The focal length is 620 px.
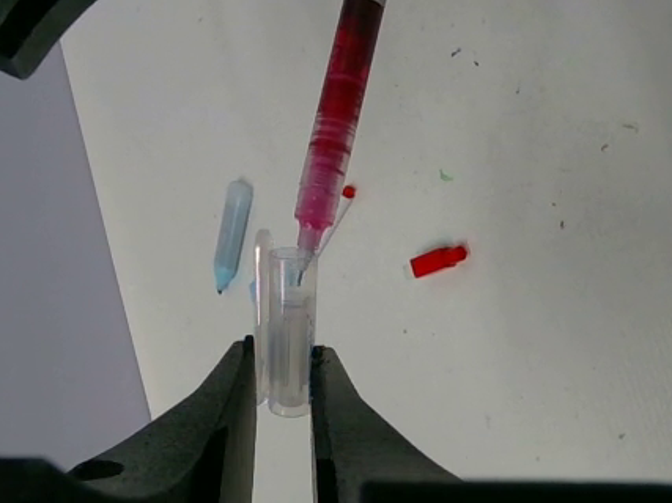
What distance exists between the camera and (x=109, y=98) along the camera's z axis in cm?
69.0

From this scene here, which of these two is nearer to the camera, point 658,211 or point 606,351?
point 658,211

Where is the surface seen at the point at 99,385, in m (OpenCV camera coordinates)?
(-0.263, 0.150, 0.669)

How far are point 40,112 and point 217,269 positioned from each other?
0.369 m

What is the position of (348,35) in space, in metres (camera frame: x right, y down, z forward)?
(0.003, -0.047, 0.138)

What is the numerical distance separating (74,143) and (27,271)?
0.179 meters

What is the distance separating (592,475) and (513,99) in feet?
0.653

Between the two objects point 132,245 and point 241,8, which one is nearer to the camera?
point 241,8

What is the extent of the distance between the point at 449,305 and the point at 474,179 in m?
0.076

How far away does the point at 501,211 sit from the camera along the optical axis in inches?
13.40

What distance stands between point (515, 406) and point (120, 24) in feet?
1.827

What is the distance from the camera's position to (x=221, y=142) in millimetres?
534

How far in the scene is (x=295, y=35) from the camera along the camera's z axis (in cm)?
45.1

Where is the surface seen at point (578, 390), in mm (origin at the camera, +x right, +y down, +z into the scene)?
(124, 72, 316)

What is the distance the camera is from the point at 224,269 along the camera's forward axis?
53.7 cm

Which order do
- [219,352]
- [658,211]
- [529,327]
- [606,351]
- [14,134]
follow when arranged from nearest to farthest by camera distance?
[658,211], [606,351], [529,327], [219,352], [14,134]

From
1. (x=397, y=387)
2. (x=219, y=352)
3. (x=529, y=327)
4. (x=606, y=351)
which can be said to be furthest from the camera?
(x=219, y=352)

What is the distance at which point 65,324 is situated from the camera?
0.668 metres

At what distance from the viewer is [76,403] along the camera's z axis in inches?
25.45

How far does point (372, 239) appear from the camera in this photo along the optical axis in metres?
0.413

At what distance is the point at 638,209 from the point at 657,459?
118 mm

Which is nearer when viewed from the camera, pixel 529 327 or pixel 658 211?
pixel 658 211

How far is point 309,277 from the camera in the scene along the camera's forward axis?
5.40 inches
